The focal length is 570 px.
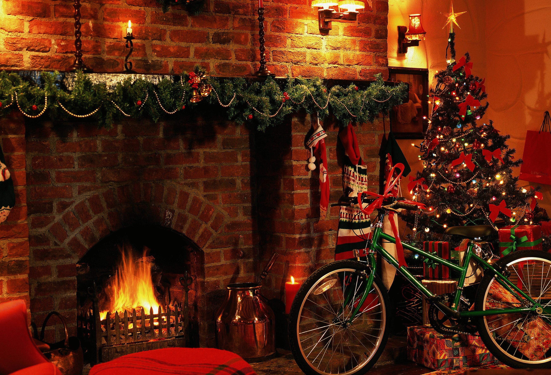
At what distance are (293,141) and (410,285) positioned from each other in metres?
1.23

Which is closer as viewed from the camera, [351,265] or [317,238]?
[351,265]

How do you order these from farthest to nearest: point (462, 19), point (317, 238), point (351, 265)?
point (462, 19), point (317, 238), point (351, 265)

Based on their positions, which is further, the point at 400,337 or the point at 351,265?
the point at 400,337

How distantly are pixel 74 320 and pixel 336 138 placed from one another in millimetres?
1845

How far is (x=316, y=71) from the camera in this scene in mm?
3482

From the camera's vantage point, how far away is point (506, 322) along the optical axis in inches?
128

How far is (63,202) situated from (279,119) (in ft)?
4.15

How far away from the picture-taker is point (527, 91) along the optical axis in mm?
5109

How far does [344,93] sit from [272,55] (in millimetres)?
479

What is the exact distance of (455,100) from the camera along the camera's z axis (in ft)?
14.1

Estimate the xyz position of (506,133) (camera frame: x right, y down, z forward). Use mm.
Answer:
(2153, -506, 5266)

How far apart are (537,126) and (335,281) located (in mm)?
3056

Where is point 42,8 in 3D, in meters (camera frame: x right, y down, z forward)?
(-1.16, -0.89, 2.81)

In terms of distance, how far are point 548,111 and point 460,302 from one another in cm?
262

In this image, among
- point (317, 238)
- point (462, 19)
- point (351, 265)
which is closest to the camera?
point (351, 265)

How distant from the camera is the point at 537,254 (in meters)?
3.15

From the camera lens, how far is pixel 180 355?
7.46ft

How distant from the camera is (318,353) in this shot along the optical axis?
3262 millimetres

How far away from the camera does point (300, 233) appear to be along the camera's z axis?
3350 millimetres

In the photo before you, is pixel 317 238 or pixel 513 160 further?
pixel 513 160

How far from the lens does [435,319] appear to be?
316cm

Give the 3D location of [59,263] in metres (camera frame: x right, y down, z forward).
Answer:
(-1.16, 0.41, 3.03)
